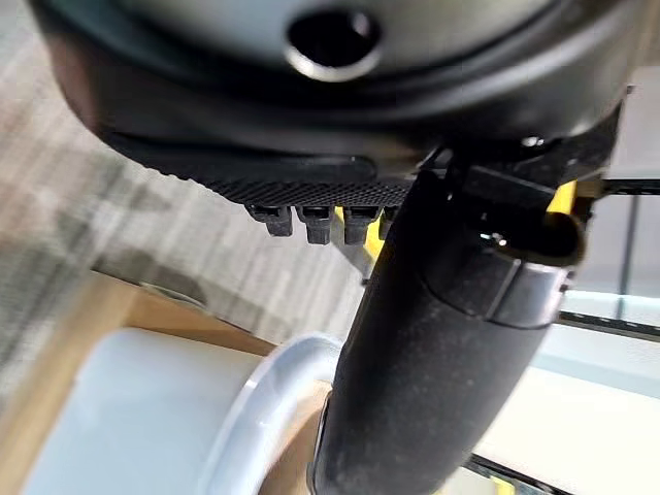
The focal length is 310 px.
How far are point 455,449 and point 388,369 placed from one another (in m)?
0.03

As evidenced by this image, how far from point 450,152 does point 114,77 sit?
0.197 feet

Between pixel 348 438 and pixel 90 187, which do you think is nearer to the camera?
pixel 348 438

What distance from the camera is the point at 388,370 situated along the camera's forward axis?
0.08m

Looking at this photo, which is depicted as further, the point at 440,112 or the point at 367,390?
the point at 367,390

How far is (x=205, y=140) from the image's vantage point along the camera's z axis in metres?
0.06

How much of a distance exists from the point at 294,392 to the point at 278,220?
12.1 centimetres

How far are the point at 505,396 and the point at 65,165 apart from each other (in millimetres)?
581

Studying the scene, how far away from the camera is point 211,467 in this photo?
0.618ft

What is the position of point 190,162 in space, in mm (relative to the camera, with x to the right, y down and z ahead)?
(-33, -21, 67)

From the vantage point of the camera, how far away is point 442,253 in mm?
64

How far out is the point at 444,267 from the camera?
0.212 ft

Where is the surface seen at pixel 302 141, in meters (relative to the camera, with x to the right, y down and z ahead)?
(-0.008, -0.023, 0.061)

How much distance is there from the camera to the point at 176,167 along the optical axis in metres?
0.07

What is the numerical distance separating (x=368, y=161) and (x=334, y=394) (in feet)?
0.22

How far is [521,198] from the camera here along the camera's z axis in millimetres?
62

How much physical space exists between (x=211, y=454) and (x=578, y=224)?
0.22 metres

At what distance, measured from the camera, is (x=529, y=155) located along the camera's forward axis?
59mm

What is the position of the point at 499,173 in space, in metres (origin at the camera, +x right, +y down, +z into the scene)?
(0.030, -0.017, 0.060)

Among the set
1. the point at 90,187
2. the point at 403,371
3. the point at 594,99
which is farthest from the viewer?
the point at 90,187

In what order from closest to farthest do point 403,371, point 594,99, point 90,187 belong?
1. point 594,99
2. point 403,371
3. point 90,187

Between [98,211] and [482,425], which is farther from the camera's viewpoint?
[98,211]

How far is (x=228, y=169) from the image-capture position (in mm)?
70
